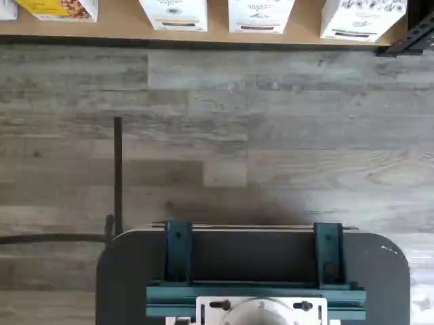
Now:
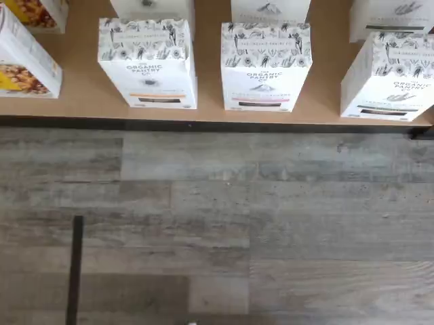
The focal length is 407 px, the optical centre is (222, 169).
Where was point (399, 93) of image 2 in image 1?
[361, 21]
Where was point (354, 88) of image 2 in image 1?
[329, 15]
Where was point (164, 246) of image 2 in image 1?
[183, 139]
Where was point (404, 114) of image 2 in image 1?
[368, 36]
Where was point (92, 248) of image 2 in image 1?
[130, 140]
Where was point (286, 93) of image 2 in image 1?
[277, 20]
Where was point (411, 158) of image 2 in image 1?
[375, 71]
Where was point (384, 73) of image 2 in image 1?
[348, 6]
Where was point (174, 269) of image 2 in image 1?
[191, 156]
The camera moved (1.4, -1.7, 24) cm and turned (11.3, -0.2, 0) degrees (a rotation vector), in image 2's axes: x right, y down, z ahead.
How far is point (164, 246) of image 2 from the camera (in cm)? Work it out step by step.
Match in image 1: (183, 139)
Lens distortion: small
Corrected for the turn = (183, 139) rotated by (-11.3, 0.2, 0) degrees = (184, 220)
Disparity in y = 220 - 246 = -26 px
Pixels from centre = 220 - 169 = 51 px
Depth = (focal length * move down - pixels from centre * move ahead) / disparity = (407 * (-1.7) - 51 * 24) / (-26) = (-691.9 - 1224) / (-26) = -1915.9 / (-26) = 73.7 cm
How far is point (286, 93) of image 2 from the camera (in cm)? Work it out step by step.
Match in image 1: (277, 20)
Lens distortion: small
Corrected for the turn = (277, 20) rotated by (-11.3, 0.2, 0) degrees = (276, 106)
Disparity in y = 106 - 93 = 13 px
Pixels from centre = 106 - 169 = -63 px
Depth = (focal length * move down - pixels from centre * move ahead) / disparity = (407 * (-1.7) - (-63) * 24) / 13 = (-691.9 - (-1512)) / 13 = 820.1 / 13 = 63.1 cm
